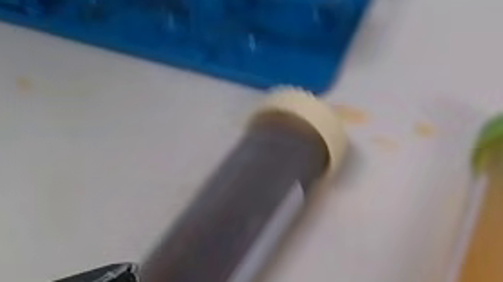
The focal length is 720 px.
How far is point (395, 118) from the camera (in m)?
0.278
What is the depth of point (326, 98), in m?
0.283
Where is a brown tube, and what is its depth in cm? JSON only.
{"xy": [230, 253], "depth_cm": 19.9}
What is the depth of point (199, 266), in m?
0.195
